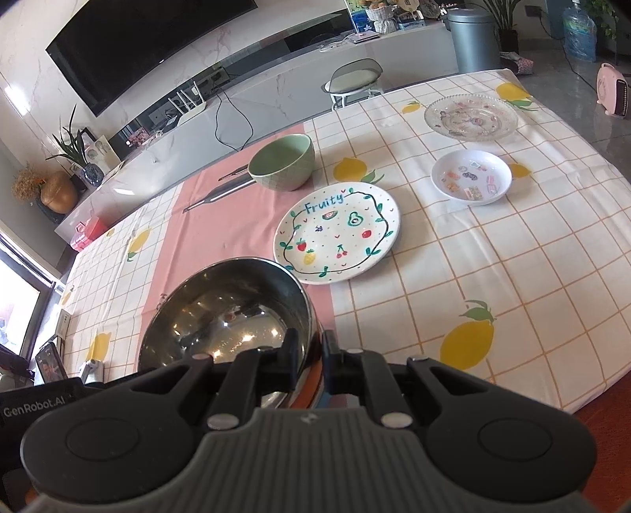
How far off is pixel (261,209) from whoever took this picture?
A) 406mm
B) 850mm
A) 406mm
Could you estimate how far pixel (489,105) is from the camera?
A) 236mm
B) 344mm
B) 344mm
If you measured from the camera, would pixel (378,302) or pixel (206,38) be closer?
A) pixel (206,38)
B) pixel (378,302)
B) pixel (378,302)
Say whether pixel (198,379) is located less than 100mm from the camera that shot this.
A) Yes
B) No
A) Yes
